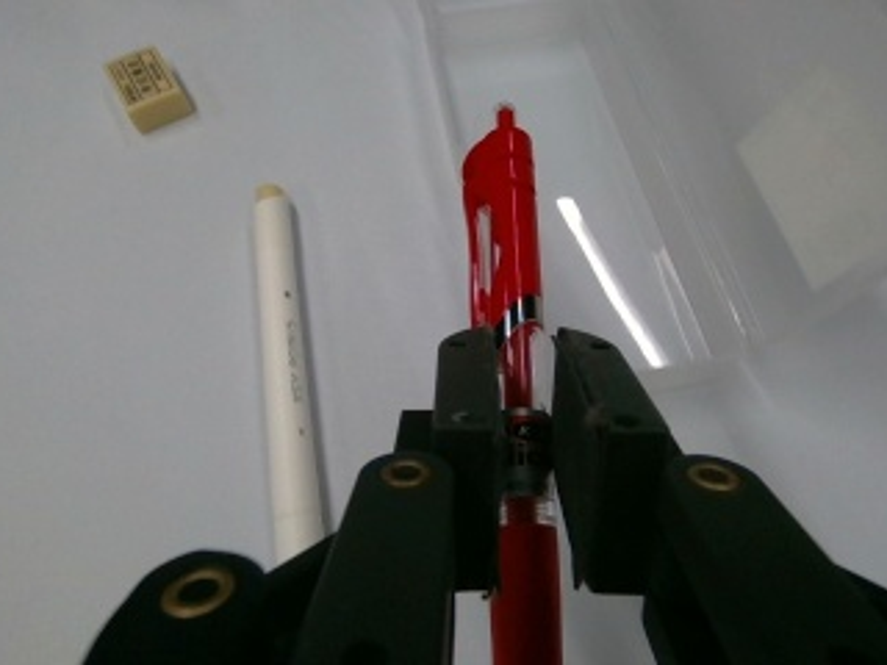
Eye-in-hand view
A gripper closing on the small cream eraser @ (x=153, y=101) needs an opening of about 2.3 cm.
